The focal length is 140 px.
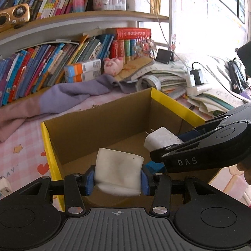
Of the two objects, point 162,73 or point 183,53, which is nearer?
point 162,73

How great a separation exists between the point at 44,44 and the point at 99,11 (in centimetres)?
24.7

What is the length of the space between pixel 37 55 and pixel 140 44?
0.460m

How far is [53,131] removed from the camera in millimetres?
234

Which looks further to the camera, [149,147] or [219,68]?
[219,68]

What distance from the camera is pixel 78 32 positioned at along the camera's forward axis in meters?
0.621

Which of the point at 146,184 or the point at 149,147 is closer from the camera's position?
the point at 146,184

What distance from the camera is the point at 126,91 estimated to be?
21.86 inches

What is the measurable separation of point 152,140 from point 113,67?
0.439 m

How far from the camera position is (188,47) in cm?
114.2

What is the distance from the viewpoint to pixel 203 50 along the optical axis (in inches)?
49.69

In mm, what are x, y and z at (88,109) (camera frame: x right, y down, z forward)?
(-67, -29, 255)

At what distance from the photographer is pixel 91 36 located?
0.571m

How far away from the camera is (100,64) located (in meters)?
0.573

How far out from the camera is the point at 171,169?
0.132 metres

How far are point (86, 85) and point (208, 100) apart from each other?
1.475 ft

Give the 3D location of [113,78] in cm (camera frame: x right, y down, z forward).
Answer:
(-4.7, -18.5, 54.9)

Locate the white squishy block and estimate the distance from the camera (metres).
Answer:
[118, 170], 0.133 metres
